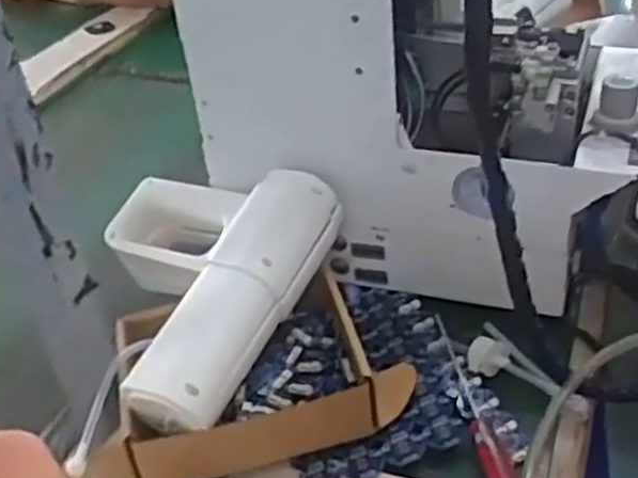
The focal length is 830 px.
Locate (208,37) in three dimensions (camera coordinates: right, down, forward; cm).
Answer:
(-8.2, -15.0, 62.3)

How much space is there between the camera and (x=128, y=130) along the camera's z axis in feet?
3.549

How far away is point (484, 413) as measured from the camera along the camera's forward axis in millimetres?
593

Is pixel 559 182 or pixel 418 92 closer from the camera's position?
pixel 559 182

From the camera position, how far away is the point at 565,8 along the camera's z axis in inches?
40.85

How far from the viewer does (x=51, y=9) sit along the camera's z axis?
1.452 meters

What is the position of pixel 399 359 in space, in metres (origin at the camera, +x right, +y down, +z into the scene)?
(0.062, 0.092, 0.644)

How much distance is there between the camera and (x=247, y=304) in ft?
1.906

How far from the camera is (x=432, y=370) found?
0.628 m

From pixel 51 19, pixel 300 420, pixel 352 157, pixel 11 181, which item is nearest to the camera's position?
pixel 11 181

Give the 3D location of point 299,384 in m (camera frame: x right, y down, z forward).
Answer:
(-0.013, 0.102, 0.591)

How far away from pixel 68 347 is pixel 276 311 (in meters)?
0.140

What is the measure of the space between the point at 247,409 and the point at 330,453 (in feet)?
0.214

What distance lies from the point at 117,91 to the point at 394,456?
0.721 metres

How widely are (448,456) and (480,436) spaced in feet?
0.085

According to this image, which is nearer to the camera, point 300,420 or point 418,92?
point 300,420

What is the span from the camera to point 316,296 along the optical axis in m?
0.662

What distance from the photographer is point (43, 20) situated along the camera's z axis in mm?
1463

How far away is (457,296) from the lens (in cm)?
69.2

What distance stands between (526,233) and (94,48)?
0.860 m

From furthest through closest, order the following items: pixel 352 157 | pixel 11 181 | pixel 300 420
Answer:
1. pixel 352 157
2. pixel 300 420
3. pixel 11 181

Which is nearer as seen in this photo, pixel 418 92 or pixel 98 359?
pixel 98 359

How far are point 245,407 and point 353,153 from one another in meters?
0.206
